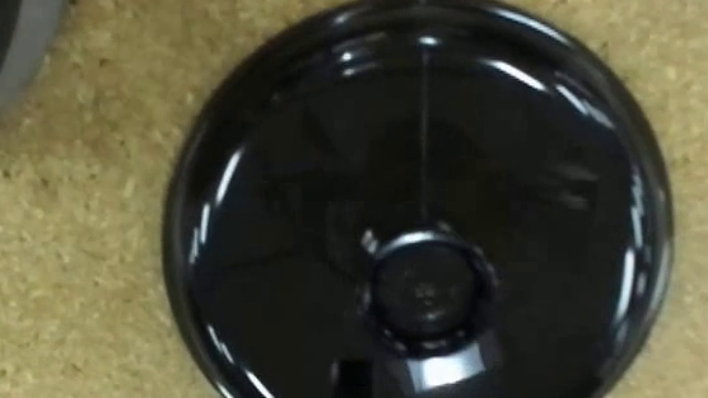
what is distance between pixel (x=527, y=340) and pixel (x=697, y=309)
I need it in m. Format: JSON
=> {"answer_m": 0.05}
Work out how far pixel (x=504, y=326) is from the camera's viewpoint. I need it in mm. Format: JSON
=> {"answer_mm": 230}
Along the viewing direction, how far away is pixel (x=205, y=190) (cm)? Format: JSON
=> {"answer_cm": 22}
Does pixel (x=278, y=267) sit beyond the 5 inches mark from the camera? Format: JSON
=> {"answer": true}
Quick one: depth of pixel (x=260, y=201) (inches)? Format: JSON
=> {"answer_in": 9}
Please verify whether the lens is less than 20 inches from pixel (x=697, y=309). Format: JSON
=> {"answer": true}
